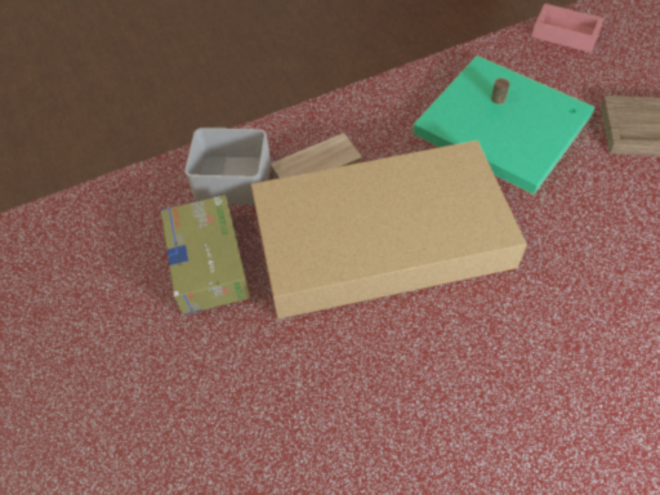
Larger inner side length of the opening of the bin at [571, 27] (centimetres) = 6.4
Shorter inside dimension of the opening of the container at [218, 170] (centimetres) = 6.4
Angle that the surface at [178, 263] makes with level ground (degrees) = 0
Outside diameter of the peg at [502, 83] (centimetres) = 1.7
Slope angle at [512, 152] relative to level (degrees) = 0
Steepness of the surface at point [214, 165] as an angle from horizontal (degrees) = 0
